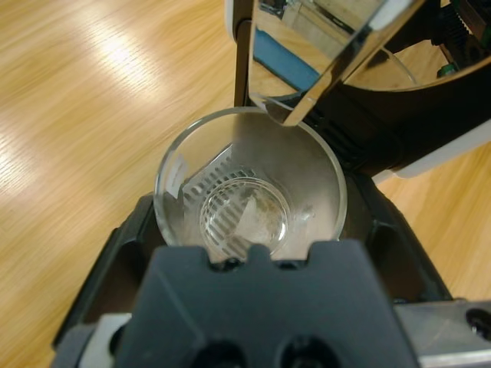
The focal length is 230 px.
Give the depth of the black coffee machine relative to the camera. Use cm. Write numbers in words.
Five centimetres.
